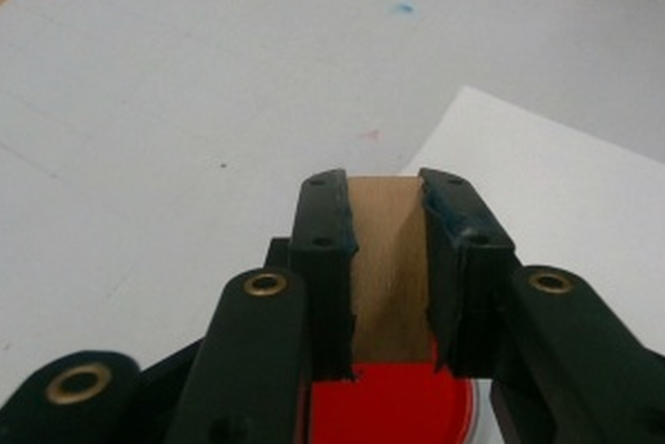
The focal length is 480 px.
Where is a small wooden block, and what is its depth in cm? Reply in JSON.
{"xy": [387, 264], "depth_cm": 9.9}
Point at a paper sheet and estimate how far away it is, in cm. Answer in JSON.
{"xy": [608, 215], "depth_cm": 22.0}
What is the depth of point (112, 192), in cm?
25.9
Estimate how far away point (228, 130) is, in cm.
26.7
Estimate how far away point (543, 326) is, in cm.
6.7
